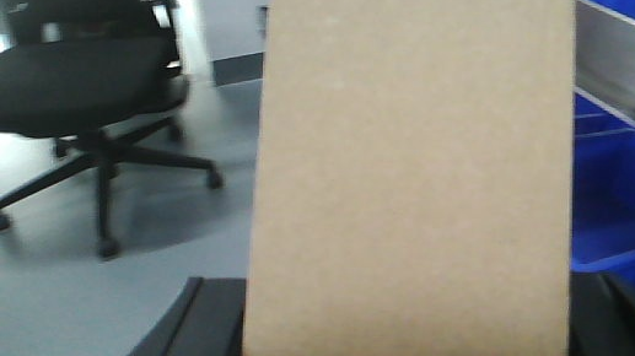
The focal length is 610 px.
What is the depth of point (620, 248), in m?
1.270
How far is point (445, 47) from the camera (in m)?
0.087
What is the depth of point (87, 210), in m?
1.872
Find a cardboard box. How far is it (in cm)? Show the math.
Pixel: (413, 122)
Edges: (258, 166), (572, 172)
Size in pixels = √((572 - 258)² + (172 - 166)²) = 314 px
Actual size ≈ 4.4 cm
Depth = focal length × actual size / size in pixels = 610 × 4.4 / 314 = 8.5 cm
